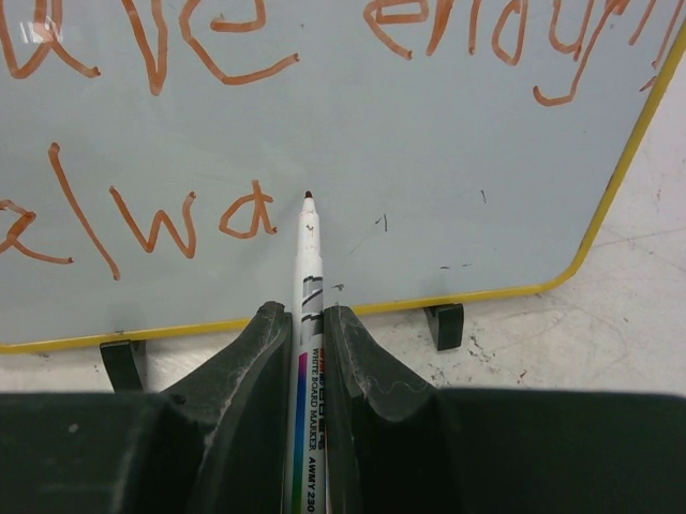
**Question:** Tell me how far into the scene the spot at pixel (227, 152) sits, measured from the camera. No need to be exact.
**Answer:** Roughly 163 mm from the viewpoint.

**Question:** is the spot at pixel (402, 381) nearer to camera compared to the spot at pixel (39, 35)
Return a boolean.
**Answer:** True

**Question:** So how far is the spot at pixel (227, 152) from the spot at pixel (286, 364)? No need to be exact.
**Answer:** About 83 mm.

**Question:** Note to self: check how much farther the spot at pixel (54, 332) is from the camera than the spot at pixel (359, 362). No need to be exact.
**Answer:** My estimate is 106 mm.

**Question:** Report the point-to-point distance between the spot at pixel (54, 332) and the spot at pixel (359, 362). No need to be exact.
**Answer:** Around 170 mm.

**Question:** Tell me if the spot at pixel (286, 364) is nearer to the camera than 190 mm. Return a boolean.
**Answer:** True

**Question:** How far off is the spot at pixel (549, 276) from the spot at pixel (39, 35)? No need to be exact.
**Answer:** Estimated: 237 mm.

